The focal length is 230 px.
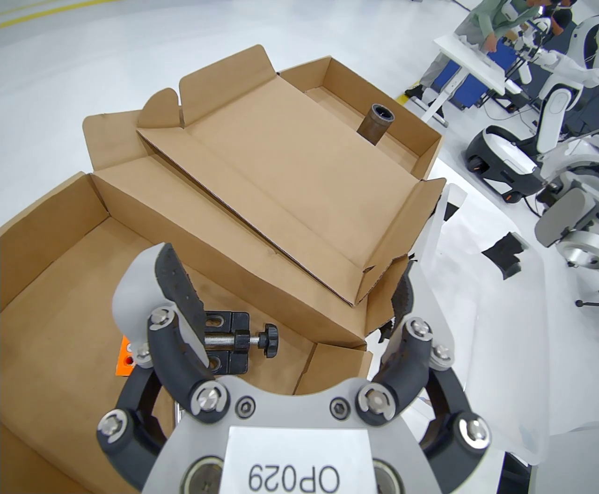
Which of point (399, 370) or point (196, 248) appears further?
point (196, 248)

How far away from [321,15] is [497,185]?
299.4 cm

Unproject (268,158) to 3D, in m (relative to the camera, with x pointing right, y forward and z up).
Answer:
(-0.028, 0.306, 0.128)

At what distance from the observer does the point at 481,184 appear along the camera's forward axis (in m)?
2.03

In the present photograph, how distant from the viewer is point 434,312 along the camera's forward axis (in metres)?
0.09

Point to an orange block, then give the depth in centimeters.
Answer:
(124, 357), 15.8 centimeters

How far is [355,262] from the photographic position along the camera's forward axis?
276 millimetres

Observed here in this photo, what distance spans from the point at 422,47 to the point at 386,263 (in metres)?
4.96

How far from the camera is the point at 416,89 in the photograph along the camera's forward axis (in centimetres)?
235.5

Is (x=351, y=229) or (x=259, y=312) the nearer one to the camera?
(x=259, y=312)

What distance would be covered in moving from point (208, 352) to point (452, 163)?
2.58m

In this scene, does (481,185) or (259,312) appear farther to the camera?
(481,185)

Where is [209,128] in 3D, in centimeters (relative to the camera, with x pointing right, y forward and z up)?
(-11.0, 30.3, 16.9)

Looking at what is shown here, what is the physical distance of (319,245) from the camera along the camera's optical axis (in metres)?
0.27

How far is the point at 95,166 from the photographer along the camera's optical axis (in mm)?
208

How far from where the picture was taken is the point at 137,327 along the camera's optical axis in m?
0.08

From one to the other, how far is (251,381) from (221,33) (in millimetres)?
2574

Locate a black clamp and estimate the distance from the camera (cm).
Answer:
[233, 339], 20.3 cm

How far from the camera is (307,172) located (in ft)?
1.02
